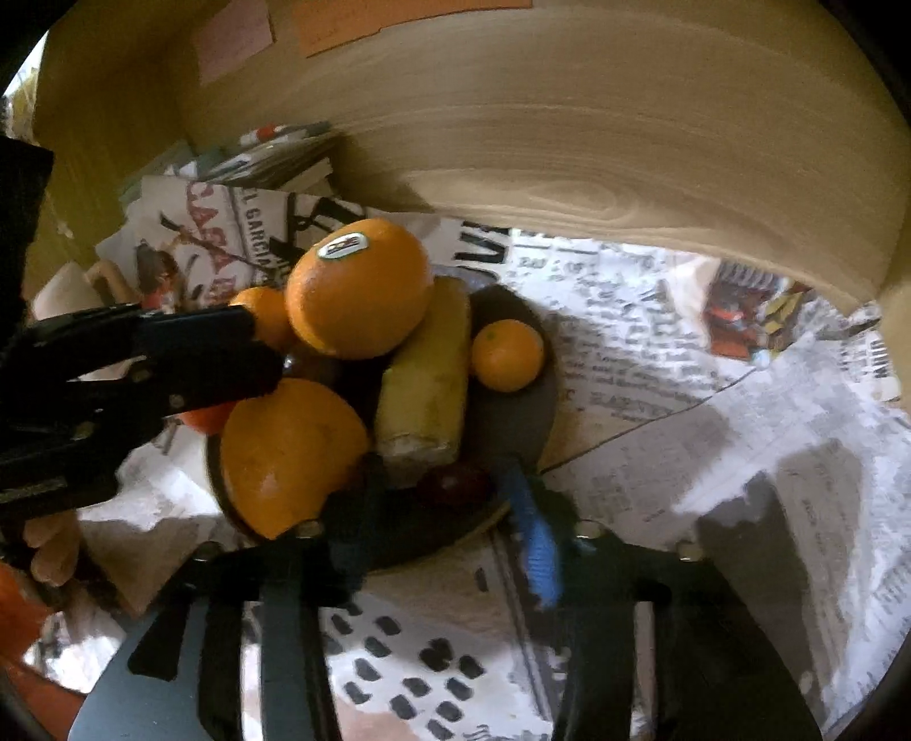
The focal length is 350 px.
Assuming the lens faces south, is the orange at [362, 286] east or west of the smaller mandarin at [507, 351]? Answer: east
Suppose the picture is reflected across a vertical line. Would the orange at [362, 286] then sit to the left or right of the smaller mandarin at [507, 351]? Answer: right
